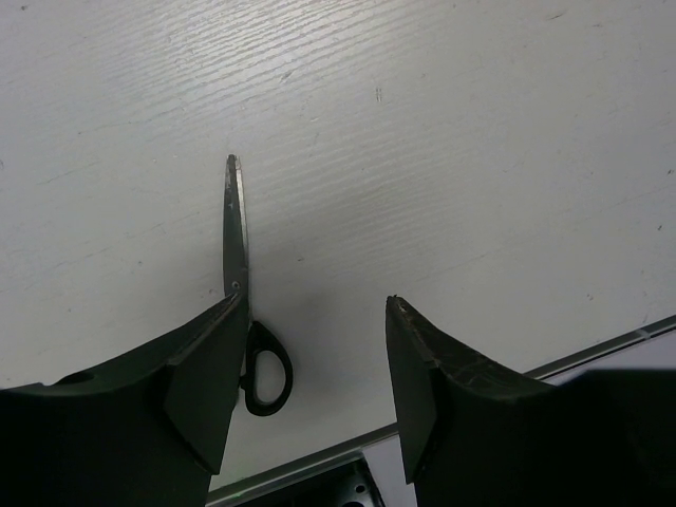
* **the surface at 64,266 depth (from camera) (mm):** 227
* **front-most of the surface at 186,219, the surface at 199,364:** surface at 199,364
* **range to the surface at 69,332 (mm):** 238
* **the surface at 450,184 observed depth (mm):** 237
